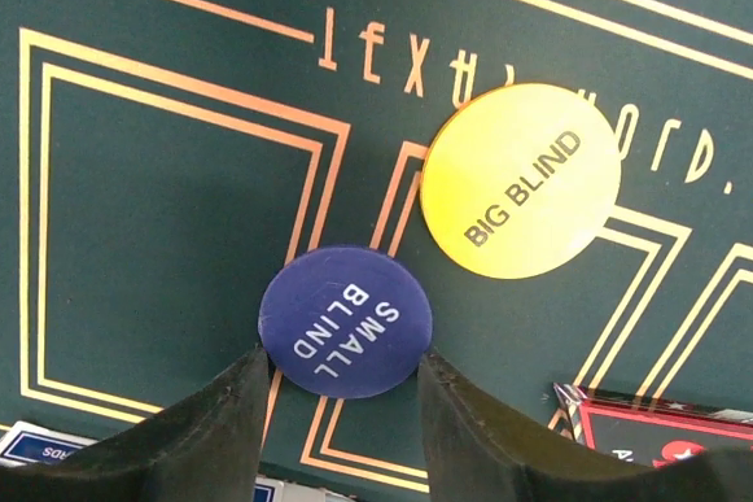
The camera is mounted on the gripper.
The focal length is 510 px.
The yellow disc near (521, 178) needs to end up where the purple disc near (344, 321) is; how far left/right, up/down and forward/back should it go by the camera's axes? In centimetres, please.

left: 4.3; down: 3.5; forward: 1.2

If I nudge the gripper to the left, will it move away from the card box near (670, 431)? (yes/no)

yes

As the frame is displayed, does the card box near (670, 431) sit down or up from the yellow disc near (521, 178)?

down

